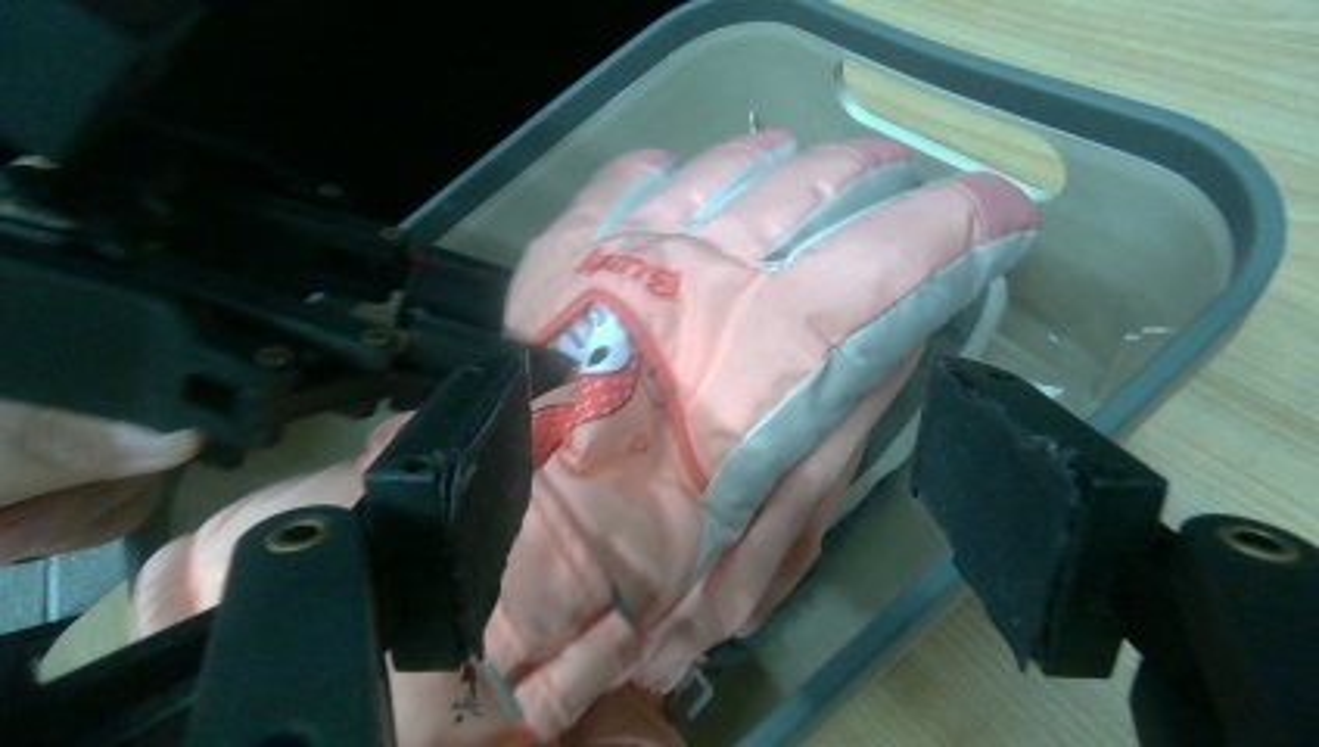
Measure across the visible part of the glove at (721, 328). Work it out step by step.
Actual size ≈ 14.3 cm
Opposite edges: (489, 665), (852, 140)
Apparent size = √((852 - 489)² + (665 - 140)²) = 638 px
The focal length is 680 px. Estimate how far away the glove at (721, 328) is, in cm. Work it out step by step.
Distance from the camera = focal length × actual size / apparent size = 680 × 14.3 / 638 = 15.2 cm
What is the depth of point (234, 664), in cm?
5.1
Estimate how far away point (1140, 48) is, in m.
0.27
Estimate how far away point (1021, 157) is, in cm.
19.5
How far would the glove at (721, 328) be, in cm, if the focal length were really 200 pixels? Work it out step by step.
Distance from the camera = focal length × actual size / apparent size = 200 × 14.3 / 638 = 4.5 cm
